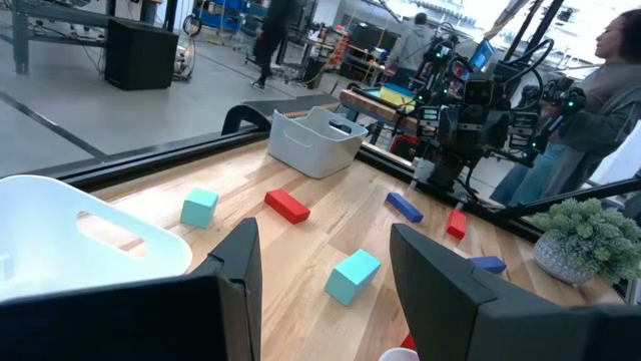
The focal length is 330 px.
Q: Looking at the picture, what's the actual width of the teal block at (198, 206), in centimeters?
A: 3.2cm
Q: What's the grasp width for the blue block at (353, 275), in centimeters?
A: 3.5cm
